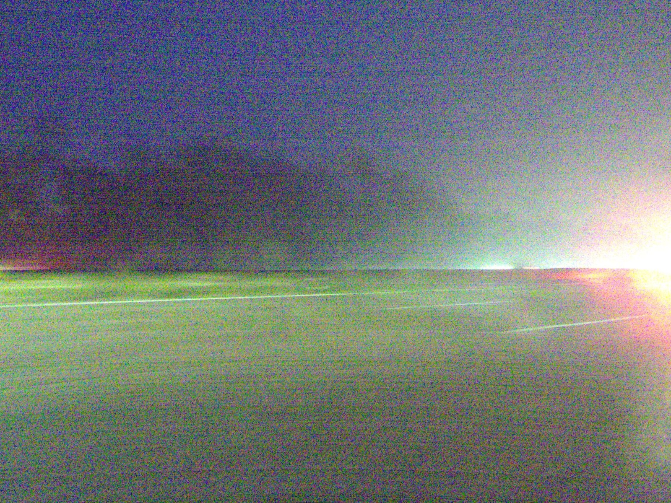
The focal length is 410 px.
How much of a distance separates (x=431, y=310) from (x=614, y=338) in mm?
4138

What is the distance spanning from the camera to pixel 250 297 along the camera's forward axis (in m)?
12.6

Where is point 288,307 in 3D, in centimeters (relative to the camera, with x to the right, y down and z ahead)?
(-124, 141, 1073)

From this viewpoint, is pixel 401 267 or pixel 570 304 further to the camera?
pixel 401 267

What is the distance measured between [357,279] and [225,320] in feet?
30.9

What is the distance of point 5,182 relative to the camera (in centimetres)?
160

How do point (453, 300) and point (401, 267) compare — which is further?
point (401, 267)

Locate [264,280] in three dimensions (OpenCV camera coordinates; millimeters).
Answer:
(-2610, 1019, 14950)

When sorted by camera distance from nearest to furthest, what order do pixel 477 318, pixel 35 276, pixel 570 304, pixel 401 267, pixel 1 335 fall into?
pixel 1 335 < pixel 477 318 < pixel 35 276 < pixel 570 304 < pixel 401 267

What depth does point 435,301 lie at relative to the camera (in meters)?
13.3

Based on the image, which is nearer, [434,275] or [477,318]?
[477,318]

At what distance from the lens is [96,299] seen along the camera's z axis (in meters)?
11.3

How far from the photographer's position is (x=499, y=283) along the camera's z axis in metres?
22.0

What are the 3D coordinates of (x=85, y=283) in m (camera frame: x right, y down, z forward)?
(-7.38, 0.92, 11.78)

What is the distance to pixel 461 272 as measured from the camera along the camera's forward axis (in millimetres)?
21050

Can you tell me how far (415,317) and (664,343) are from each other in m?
4.51

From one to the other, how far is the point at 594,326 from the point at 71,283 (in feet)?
44.3

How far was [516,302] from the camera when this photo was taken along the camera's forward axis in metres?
13.4

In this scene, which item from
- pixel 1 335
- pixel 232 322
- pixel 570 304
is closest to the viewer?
pixel 1 335

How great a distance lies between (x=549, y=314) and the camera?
11.0m

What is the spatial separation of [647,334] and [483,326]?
3221mm

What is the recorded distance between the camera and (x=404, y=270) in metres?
18.9

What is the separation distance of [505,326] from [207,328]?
6136mm
